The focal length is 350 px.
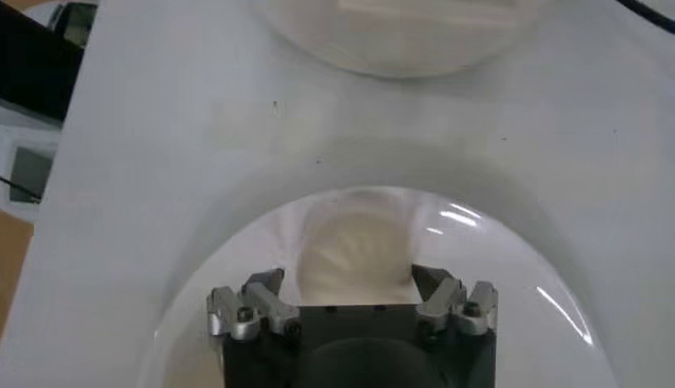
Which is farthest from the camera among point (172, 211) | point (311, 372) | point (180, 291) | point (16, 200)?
point (16, 200)

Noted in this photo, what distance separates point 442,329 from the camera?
0.151 meters

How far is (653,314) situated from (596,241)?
0.220ft

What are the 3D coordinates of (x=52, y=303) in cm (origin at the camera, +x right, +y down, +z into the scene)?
(-21.0, 7.5, 25.1)

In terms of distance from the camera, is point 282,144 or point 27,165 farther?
point 27,165

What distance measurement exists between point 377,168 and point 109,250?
8.44 inches

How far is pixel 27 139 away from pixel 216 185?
78.8 centimetres

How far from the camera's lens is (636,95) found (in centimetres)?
30.0

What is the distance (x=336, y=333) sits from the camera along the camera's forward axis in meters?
0.147

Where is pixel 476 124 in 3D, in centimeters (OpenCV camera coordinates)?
(11.4, -6.3, 29.0)

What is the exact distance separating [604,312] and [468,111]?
0.623ft

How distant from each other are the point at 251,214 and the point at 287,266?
5.1cm

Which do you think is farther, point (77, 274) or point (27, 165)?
point (27, 165)

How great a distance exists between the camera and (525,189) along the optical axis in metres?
0.281

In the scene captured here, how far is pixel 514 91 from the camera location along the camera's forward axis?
0.297 metres

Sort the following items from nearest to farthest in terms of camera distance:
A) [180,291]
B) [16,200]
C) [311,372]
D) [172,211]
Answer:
[311,372] < [180,291] < [172,211] < [16,200]

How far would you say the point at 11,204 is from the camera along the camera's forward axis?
0.770 meters

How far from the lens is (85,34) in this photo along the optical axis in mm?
909

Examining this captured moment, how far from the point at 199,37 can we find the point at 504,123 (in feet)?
0.881

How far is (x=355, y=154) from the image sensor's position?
281mm

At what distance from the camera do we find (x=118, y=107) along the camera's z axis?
0.918 ft

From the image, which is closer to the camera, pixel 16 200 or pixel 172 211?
pixel 172 211

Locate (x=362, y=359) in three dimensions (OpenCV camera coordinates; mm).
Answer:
(8, 58, 127)
